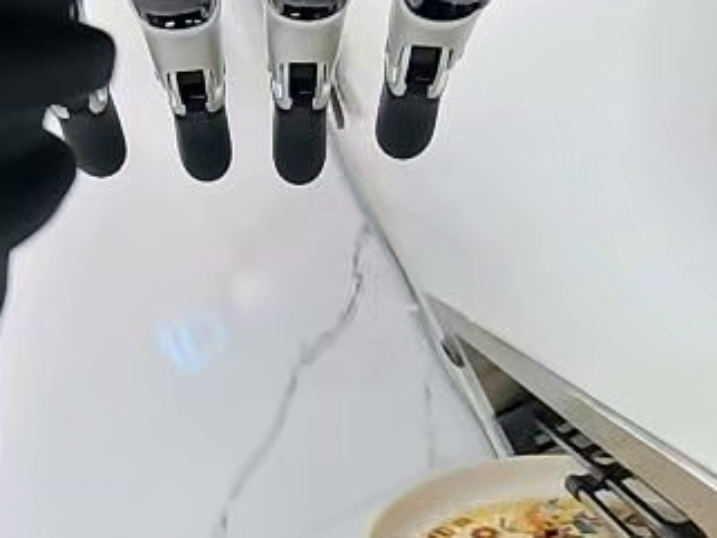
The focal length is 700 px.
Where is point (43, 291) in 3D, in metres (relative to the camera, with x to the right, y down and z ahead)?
(-0.303, 0.023, 0.653)

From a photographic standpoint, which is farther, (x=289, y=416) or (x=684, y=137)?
(x=289, y=416)

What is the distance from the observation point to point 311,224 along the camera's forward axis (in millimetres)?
663

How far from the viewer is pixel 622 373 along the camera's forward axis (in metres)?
0.24

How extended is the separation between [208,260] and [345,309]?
138mm

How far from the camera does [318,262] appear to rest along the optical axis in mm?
668

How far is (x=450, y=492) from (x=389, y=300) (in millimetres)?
250

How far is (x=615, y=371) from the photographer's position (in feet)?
0.81

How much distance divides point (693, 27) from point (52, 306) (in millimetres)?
634

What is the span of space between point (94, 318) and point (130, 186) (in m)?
0.13

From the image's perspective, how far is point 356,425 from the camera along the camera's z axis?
2.261 ft

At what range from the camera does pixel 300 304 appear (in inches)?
26.44

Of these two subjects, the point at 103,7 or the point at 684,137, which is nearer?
the point at 684,137

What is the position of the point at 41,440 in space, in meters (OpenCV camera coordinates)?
(-0.310, 0.170, 0.668)

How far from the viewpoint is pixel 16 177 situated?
58 millimetres

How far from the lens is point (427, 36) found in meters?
0.14

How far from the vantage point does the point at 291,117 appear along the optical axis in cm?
18.1

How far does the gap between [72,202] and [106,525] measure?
1.048ft

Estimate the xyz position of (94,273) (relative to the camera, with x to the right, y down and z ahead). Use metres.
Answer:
(-0.252, 0.006, 0.654)

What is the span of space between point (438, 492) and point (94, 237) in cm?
39.6
